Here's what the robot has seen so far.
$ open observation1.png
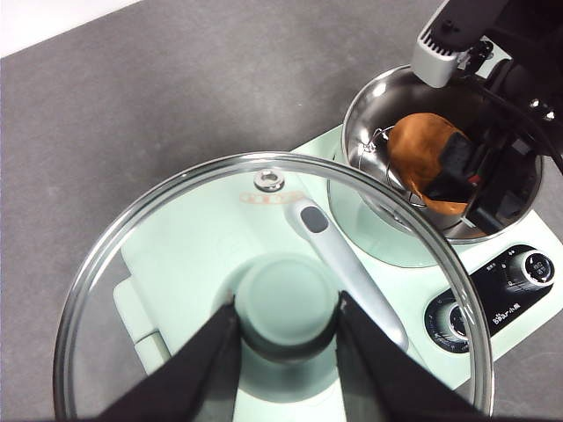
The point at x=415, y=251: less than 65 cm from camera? yes
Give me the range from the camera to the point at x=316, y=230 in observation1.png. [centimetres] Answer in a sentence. The camera sees the point at x=316, y=230 in observation1.png at a depth of 29.9 cm.
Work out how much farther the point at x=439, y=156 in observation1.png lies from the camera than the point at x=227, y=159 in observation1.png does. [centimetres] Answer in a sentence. The depth of the point at x=439, y=156 in observation1.png exceeds that of the point at x=227, y=159 in observation1.png by 13.3 cm.
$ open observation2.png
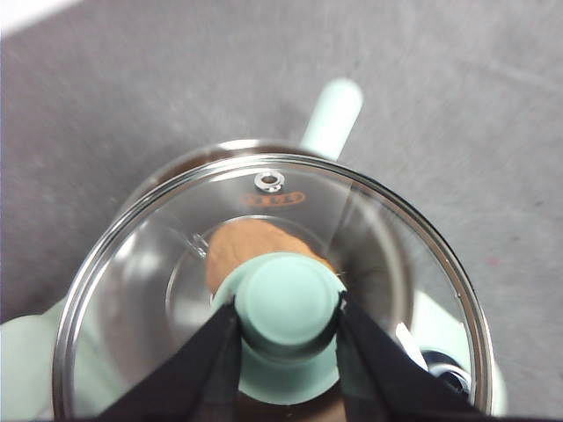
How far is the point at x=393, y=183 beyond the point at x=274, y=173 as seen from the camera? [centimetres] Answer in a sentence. Depth-wise, the point at x=393, y=183 exceeds the point at x=274, y=173 by 21.3 cm.
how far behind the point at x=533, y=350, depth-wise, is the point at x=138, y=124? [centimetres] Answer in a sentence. The extra depth of the point at x=138, y=124 over the point at x=533, y=350 is 5.7 cm.
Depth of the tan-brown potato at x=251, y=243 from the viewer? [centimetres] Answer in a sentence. The distance between the camera and the tan-brown potato at x=251, y=243 comes out to 18.9 cm.
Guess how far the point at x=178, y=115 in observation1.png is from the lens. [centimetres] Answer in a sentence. The point at x=178, y=115 in observation1.png has a depth from the camera of 47.3 cm.
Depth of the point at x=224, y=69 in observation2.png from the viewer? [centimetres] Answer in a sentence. The point at x=224, y=69 in observation2.png has a depth from the camera of 43.7 cm.
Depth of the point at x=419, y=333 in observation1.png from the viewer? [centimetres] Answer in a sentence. The point at x=419, y=333 in observation1.png is at a depth of 34.3 cm.
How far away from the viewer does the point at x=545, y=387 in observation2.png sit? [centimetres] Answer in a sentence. The range from the camera to the point at x=545, y=387 in observation2.png is 32.5 cm.
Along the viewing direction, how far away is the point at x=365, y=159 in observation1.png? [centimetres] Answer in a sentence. The point at x=365, y=159 in observation1.png is at a depth of 32.3 cm.
